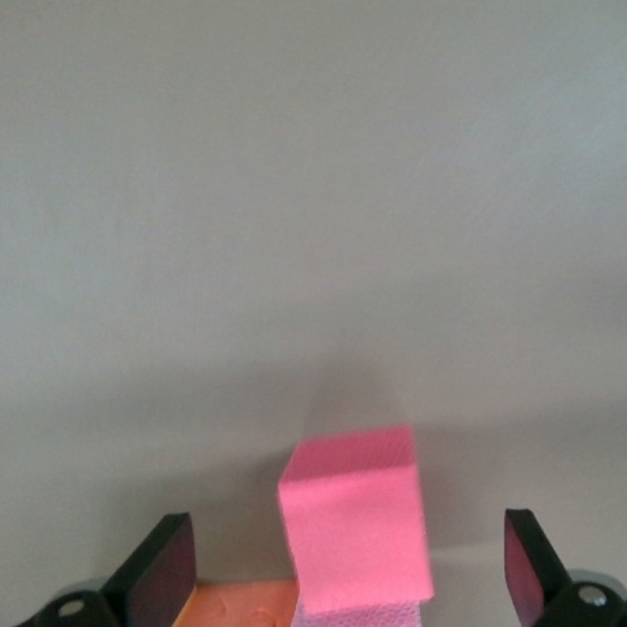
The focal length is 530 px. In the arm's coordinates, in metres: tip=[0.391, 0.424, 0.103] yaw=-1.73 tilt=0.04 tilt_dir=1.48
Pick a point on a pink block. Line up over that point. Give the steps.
Pink block: pixel (349, 491)
Going straight down, the gripper lands at: (369, 420)
Gap right in the picture ≈ -0.005 m
Gap up in the picture ≈ -0.013 m
Picture right, in the arm's axes = (cos(yaw), sin(yaw)) = (cos(-1.73), sin(-1.73)) = (-0.159, -0.987)
Picture up, in the arm's axes = (-sin(yaw), cos(yaw)) = (0.987, -0.159)
Move = gap right × picture right + gap up × picture up = -0.005 × (-0.159, -0.987) + (-0.013) × (0.987, -0.159) = (-0.012, 0.007) m
Target = tip + move = (0.391, 0.424) + (-0.012, 0.007) = (0.379, 0.431) m
Length of the move = √((-0.012)² + 0.007²) = 0.014 m
Lined up before the move (within 0.02 m)? 0.014 < 0.02, so yes
